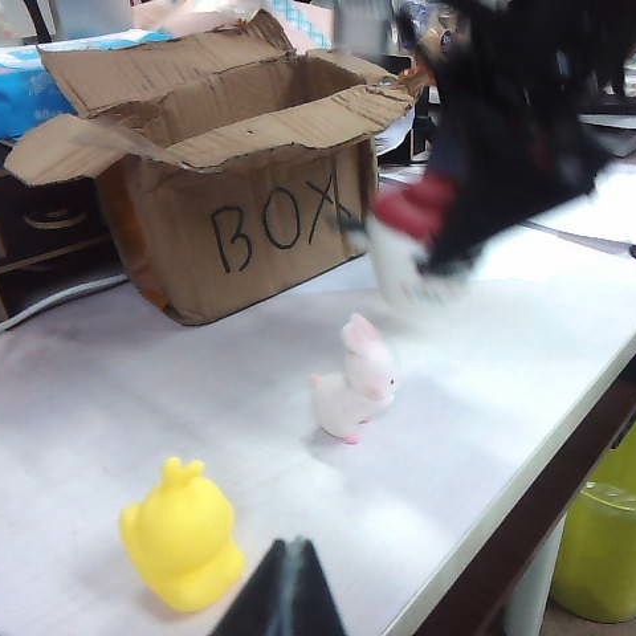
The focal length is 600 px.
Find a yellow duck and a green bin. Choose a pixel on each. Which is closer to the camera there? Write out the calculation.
Yellow duck: at (186, 555), depth ≈ 22.9 cm
Green bin: at (627, 517), depth ≈ 89.4 cm
Depths: 22.9 < 89.4
Answer: yellow duck
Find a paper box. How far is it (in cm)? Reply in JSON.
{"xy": [227, 142], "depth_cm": 34.8}
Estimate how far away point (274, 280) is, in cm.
45.8
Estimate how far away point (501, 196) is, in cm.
25.9
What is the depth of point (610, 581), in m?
0.976
